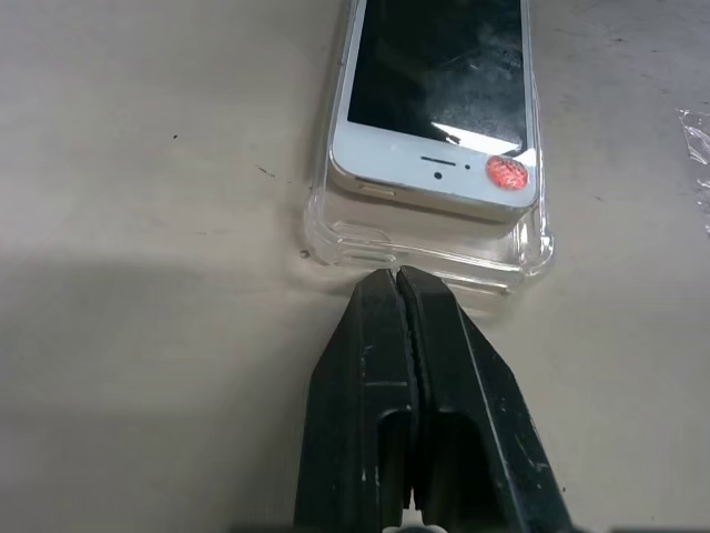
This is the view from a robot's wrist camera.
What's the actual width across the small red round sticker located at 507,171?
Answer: 1.2 cm
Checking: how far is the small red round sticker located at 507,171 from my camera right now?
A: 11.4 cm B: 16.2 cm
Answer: A
